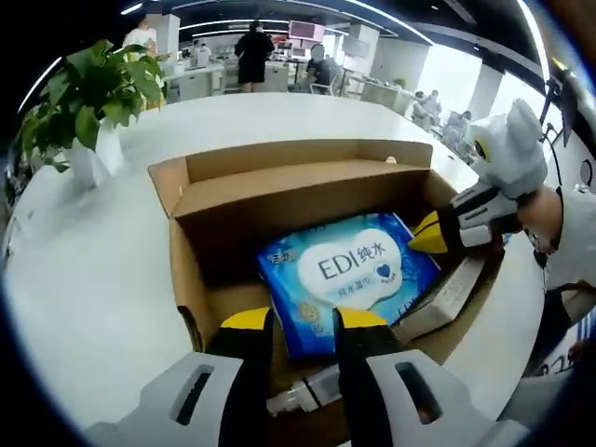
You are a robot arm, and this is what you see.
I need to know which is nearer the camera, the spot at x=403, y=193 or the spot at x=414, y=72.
Of the spot at x=403, y=193 and the spot at x=414, y=72, the camera is closer to the spot at x=403, y=193.

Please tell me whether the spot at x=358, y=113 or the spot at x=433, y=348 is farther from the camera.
For the spot at x=358, y=113 versus the spot at x=433, y=348, the deeper object is the spot at x=358, y=113.

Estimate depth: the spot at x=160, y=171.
The spot at x=160, y=171 has a depth from the camera of 108 mm.

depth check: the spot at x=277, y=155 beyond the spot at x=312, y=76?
no

